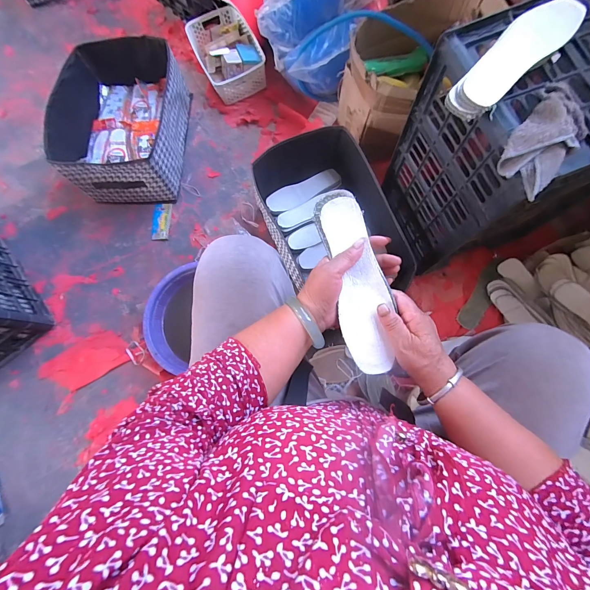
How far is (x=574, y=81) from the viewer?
0.422 metres

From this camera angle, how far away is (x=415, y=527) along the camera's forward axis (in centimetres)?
17.2

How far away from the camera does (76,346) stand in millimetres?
852

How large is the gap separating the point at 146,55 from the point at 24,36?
722 mm

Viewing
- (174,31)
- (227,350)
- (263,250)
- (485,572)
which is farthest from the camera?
(174,31)

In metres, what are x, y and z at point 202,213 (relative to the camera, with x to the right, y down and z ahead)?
(-0.292, -0.257, 0.918)

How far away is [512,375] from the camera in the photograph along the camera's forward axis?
0.354 metres

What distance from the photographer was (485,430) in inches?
11.91

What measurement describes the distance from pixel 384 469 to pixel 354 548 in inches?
2.21

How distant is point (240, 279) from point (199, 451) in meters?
0.195

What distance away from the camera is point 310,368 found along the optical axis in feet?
1.417

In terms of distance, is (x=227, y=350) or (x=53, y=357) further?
(x=53, y=357)

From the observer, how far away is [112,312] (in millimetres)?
867

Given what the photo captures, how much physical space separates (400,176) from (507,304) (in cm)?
44.6

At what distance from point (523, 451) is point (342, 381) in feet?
1.652

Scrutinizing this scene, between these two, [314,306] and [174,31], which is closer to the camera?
[314,306]

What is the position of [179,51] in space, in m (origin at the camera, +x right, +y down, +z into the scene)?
(-0.437, -0.916, 1.096)

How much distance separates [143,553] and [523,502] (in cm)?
26.0

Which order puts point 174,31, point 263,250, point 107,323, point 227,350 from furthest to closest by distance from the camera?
point 174,31
point 107,323
point 263,250
point 227,350

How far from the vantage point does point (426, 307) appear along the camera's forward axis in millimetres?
821

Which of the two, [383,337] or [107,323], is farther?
[107,323]

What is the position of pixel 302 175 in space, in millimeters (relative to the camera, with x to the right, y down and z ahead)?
(22, -354, 860)

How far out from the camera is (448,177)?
1.842 ft
